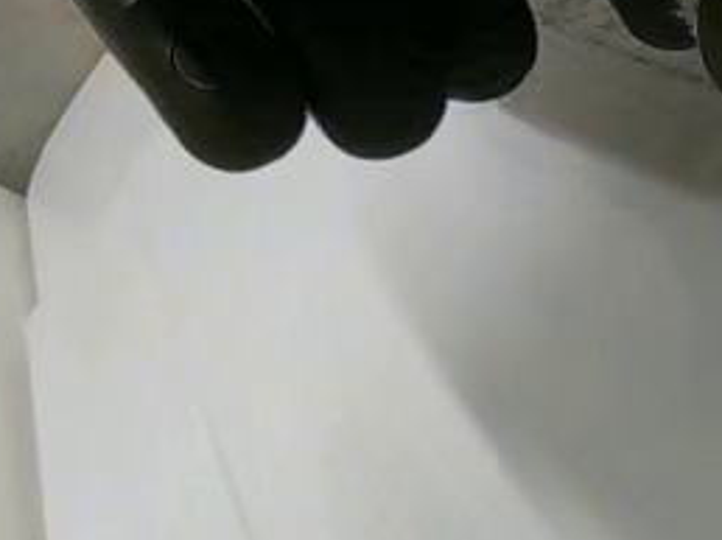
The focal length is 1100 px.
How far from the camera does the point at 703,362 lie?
173 millimetres

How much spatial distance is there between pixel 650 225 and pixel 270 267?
14.7 centimetres

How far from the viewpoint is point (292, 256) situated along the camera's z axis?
311mm

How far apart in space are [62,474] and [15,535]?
2.4cm

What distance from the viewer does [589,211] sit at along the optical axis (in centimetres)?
21.0

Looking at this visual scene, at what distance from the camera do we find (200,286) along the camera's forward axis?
1.162 ft

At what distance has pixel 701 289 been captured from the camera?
17.9cm

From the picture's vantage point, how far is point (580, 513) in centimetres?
18.1

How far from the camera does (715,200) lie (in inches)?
7.28

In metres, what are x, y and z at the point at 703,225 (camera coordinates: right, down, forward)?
(0.059, -0.008, 0.184)

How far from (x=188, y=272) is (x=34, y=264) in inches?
7.29

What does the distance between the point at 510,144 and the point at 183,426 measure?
13.3 centimetres

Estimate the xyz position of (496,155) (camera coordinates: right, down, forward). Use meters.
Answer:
(0.031, -0.026, 0.246)

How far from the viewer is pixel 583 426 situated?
7.43 inches

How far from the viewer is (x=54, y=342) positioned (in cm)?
44.7

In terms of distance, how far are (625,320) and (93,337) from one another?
26.4cm

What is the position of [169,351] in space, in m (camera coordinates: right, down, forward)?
(-0.057, 0.024, 0.350)

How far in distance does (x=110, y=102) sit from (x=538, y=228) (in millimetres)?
360
